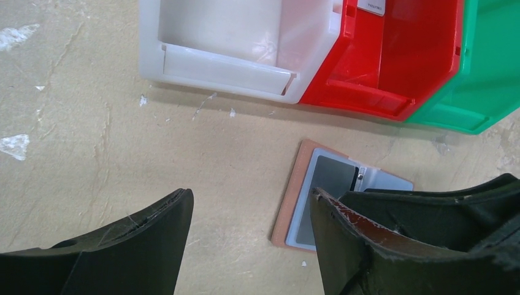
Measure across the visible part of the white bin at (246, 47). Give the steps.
Actual size ≈ 12.2 cm
Edges: (140, 51), (328, 51)
Size in pixels = 328 − 140 = 188 px
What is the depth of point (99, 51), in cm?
18.8
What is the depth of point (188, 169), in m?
0.216
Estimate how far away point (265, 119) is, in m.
0.239
